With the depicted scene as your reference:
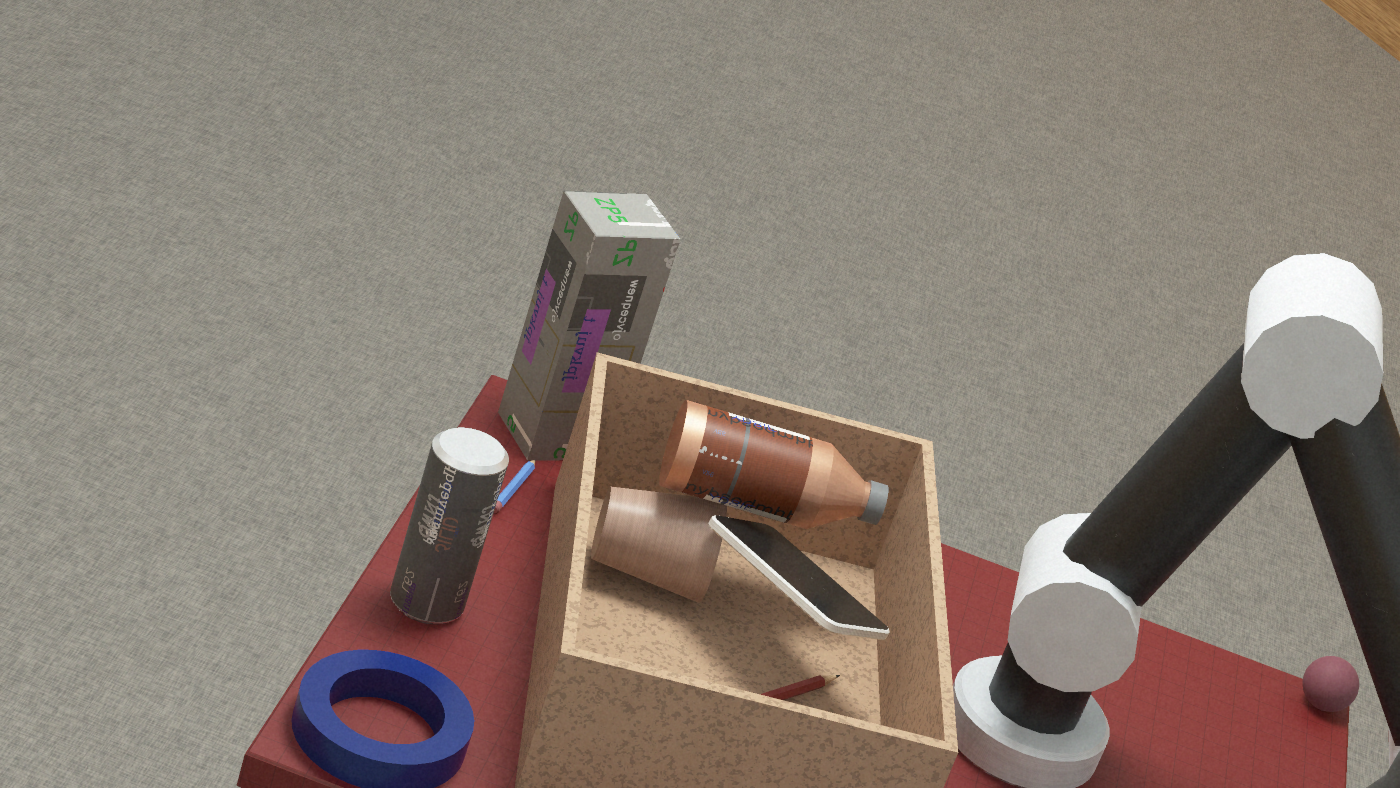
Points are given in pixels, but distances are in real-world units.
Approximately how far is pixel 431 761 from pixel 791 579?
0.305m

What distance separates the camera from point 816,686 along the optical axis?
2015mm

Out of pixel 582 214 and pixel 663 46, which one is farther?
pixel 663 46

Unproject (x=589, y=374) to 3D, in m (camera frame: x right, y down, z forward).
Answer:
(-0.083, -0.015, 2.149)

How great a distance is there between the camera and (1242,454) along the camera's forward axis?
1870mm

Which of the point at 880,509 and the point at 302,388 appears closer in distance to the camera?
the point at 880,509

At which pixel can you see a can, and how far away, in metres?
(449,525), 1.916 metres

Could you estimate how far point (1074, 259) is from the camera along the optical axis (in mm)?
4628

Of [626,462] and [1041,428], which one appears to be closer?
[626,462]

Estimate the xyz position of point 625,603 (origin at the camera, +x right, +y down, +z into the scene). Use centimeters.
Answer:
(-5.3, 15.0, 204.5)

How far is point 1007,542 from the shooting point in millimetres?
3813

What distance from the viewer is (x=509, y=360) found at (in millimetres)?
3845

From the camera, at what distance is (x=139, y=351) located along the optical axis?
3603mm

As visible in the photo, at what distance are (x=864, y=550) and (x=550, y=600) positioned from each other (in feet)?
1.065

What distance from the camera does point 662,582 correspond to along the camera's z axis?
2043 mm

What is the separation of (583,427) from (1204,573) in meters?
2.018

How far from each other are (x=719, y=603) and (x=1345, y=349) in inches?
20.22

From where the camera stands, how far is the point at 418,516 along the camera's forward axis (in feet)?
6.323
